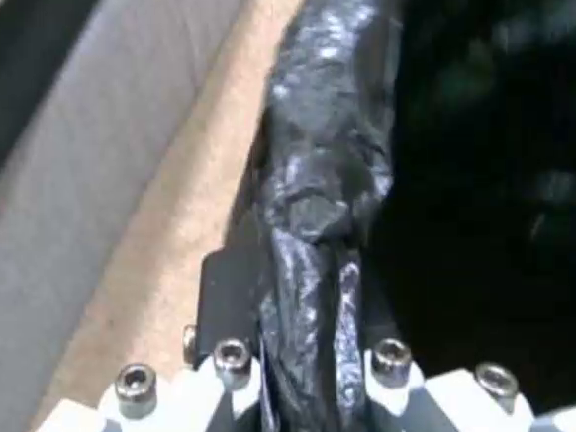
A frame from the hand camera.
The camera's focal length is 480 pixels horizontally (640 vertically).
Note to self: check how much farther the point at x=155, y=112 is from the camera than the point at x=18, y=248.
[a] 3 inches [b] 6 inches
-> [b]
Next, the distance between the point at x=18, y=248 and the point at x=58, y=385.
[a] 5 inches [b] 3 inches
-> [a]
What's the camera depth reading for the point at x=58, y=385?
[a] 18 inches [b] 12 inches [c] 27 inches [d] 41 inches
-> [a]
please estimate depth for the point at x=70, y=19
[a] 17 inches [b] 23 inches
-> [a]
